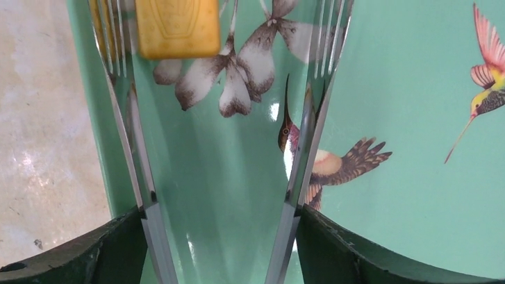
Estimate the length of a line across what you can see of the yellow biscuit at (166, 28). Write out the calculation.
Physical size ≈ 3.4 cm
Opposite edges: (138, 30), (219, 27)
Size in the image = √((219 - 138)² + (30 - 27)²) = 81 px
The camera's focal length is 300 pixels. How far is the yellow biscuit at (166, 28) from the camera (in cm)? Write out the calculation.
Depth = focal length · physical size / size in the image = 300 · 3.4 / 81 = 12.6 cm
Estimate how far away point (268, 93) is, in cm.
14.4
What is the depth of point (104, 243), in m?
0.094
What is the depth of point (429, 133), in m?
0.154
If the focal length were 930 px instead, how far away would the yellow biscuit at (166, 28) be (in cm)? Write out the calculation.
Depth = focal length · physical size / size in the image = 930 · 3.4 / 81 = 39.0 cm
